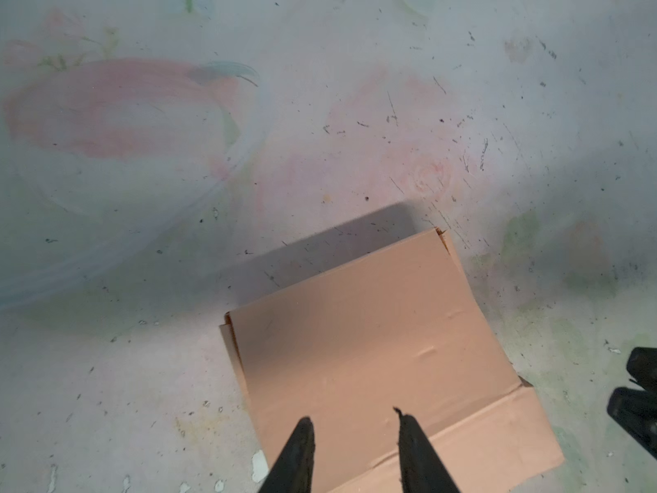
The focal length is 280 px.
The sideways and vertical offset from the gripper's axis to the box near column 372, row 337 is 9 mm right and 20 mm down.
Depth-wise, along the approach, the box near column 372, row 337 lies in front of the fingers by 63 mm.
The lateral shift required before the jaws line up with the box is 9 mm right.
